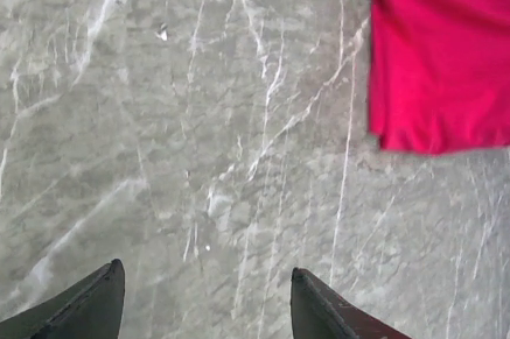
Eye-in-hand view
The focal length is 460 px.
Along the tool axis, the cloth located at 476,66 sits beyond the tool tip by 33.3 centimetres.
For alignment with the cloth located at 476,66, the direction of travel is right.
